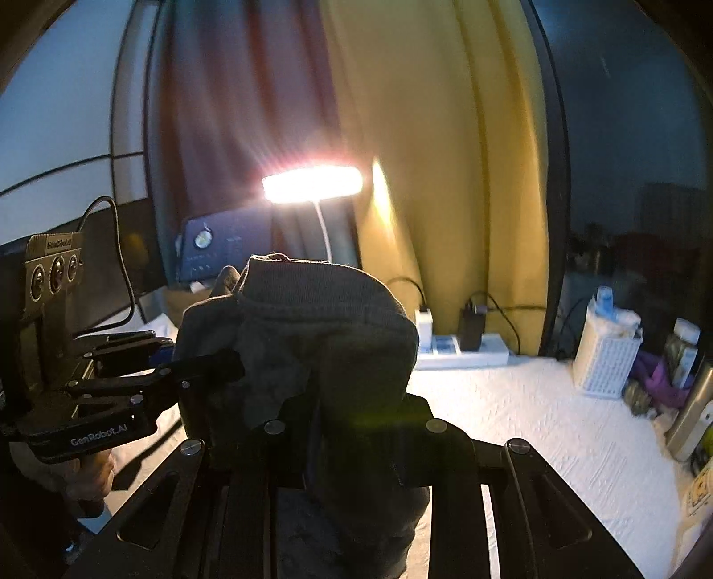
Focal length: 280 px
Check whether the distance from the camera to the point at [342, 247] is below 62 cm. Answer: yes
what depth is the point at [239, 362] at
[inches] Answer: 5.1 in
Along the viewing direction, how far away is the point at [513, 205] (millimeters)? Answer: 329 mm
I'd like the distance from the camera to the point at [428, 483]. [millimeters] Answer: 63 mm
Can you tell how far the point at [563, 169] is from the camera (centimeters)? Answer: 30.4 cm
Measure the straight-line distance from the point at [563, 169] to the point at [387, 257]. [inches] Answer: 13.6 in
